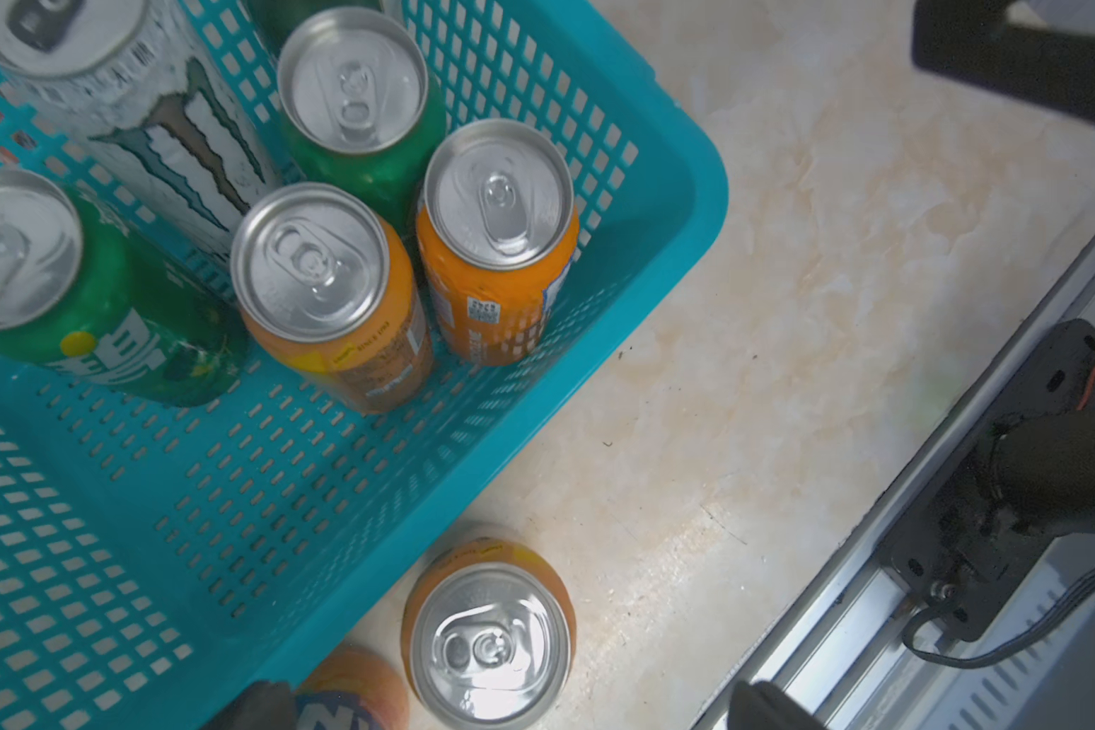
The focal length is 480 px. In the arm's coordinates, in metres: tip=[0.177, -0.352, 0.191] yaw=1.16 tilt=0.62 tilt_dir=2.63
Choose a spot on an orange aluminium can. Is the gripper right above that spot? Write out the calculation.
Orange aluminium can: pixel (487, 628)
Spot straight below the gripper: (480, 614)
Offset right in the image ~ 0.003 m
Offset up in the image ~ -0.004 m
Image right, in the arm's axes = (cos(yaw), sin(yaw)) = (cos(1.16), sin(1.16)) = (0.399, 0.917)
Image up, in the arm's axes = (-sin(yaw), cos(yaw)) = (-0.917, 0.399)
Move = offset right * image right + offset up * image up = 0.003 * (0.399, 0.917) + (-0.004) * (-0.917, 0.399) = (0.005, 0.001) m
New position = tip + move = (0.177, -0.352) + (0.005, 0.001) = (0.182, -0.351) m
Distance to move = sqrt(0.005**2 + 0.001**2) = 0.005 m
Lined up (within 0.02 m)? 0.005 < 0.02, so yes
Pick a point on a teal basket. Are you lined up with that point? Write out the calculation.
Teal basket: pixel (77, 554)
Spot straight below the gripper: (480, 614)
Offset right in the image ~ -0.193 m
Offset up in the image ~ 0.011 m
Image right, in the arm's axes = (cos(yaw), sin(yaw)) = (cos(1.16), sin(1.16)) = (0.399, 0.917)
Image up, in the arm's axes = (-sin(yaw), cos(yaw)) = (-0.917, 0.399)
Move = offset right * image right + offset up * image up = -0.193 * (0.399, 0.917) + 0.011 * (-0.917, 0.399) = (-0.087, -0.173) m
New position = tip + move = (0.177, -0.352) + (-0.087, -0.173) = (0.090, -0.525) m
Distance to move = sqrt((-0.087)**2 + (-0.173)**2) = 0.194 m
Lined up (within 0.02 m)? 0.194 >= 0.02, so no
